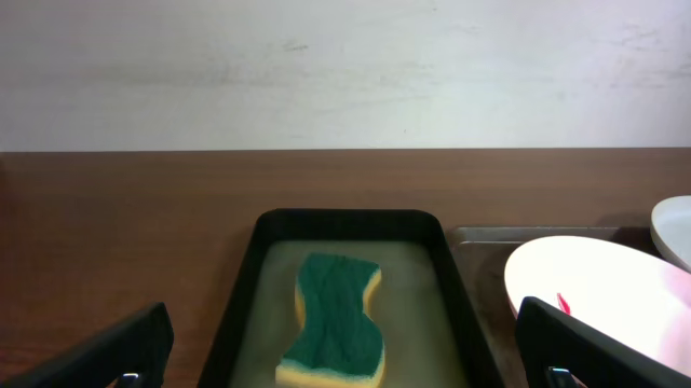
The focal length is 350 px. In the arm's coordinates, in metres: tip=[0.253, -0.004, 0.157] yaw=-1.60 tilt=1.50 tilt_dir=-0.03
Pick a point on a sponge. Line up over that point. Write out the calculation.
Sponge: at (337, 313)
Spot straight below the gripper: below the picture
Error right in the picture ~ -0.004 m
Error up in the picture ~ 0.120 m
Picture right, in the arm's axes = (cos(yaw), sin(yaw)) = (cos(-1.60), sin(-1.60)) = (-0.029, -1.000)
Picture up, in the arm's axes = (-sin(yaw), cos(yaw)) = (1.000, -0.029)
Move = error right * picture right + error up * picture up = -0.004 * (-0.029, -1.000) + 0.120 * (1.000, -0.029) = (0.120, 0.001) m
New position = tip + move = (0.253, -0.004) + (0.120, 0.001) = (0.373, -0.003) m
Length of the move = sqrt(0.120**2 + 0.001**2) = 0.120 m
Lined up before the move (within 0.02 m)? 0.120 >= 0.02, so no
